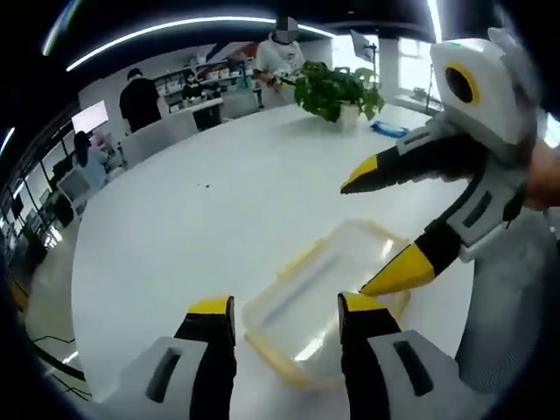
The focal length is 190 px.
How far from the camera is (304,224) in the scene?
315mm

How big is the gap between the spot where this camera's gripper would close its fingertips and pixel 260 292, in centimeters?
12.2

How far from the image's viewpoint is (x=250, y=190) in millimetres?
404

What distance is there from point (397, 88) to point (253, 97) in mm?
3531

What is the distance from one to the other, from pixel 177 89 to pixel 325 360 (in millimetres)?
5108

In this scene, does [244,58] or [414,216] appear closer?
[414,216]

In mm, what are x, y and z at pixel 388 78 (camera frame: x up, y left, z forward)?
(3227, -2549, 3164)

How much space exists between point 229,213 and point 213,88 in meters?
4.94

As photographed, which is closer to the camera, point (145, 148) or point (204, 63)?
point (145, 148)

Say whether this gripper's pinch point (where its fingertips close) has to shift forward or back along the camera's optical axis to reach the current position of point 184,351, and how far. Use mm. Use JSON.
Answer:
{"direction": "back", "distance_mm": 80}

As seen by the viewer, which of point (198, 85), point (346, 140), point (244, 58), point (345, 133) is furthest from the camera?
point (244, 58)

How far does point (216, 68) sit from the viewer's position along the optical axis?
11.527 ft

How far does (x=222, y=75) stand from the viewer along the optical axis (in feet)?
12.13

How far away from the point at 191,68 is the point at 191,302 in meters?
5.16

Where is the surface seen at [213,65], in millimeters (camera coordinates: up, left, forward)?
(3712, 1838, 3424)

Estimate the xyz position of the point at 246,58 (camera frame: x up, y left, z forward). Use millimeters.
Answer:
(3824, 987, 3449)

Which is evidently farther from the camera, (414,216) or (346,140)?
(346,140)

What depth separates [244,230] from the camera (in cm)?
31.3

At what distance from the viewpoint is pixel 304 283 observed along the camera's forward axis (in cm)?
23.3

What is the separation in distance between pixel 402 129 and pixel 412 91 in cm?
409.4

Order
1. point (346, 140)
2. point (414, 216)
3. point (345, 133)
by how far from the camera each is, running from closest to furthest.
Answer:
point (414, 216) < point (346, 140) < point (345, 133)

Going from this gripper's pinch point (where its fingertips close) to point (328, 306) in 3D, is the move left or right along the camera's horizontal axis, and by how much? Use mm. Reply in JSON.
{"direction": "right", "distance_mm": 56}

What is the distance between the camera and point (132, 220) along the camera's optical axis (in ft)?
1.20

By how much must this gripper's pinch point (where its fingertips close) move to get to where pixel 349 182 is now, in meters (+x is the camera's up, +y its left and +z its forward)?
(0.077, -0.065, 0.048)

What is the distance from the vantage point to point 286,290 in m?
0.23

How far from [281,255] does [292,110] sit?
106.7cm

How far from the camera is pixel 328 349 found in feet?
0.53
